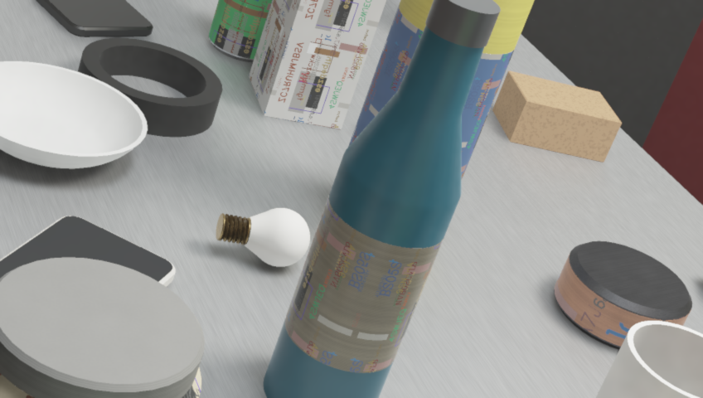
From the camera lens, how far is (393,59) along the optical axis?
826mm

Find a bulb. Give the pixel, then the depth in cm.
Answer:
(268, 235), 79.8 cm

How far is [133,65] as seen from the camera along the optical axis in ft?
3.215

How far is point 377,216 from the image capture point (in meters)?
0.634

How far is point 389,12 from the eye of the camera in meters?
1.284

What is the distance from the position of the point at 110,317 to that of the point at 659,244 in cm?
60.9

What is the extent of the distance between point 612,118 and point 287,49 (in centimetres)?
29.6

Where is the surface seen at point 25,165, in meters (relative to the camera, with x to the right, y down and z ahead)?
(-0.198, -0.020, 0.828)

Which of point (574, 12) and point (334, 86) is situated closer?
point (334, 86)

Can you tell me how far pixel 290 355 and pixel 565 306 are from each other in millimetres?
253

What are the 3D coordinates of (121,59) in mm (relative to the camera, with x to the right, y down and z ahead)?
(-164, -100, 972)

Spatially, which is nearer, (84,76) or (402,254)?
(402,254)

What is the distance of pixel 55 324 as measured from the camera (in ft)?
1.609

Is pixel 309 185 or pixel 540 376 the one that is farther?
pixel 309 185

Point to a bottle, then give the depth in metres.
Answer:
[384, 220], 0.634 metres

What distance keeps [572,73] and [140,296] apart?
11.978 feet

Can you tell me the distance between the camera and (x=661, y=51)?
14.932 ft

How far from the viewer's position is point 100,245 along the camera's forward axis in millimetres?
762

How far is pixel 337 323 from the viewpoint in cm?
66.2
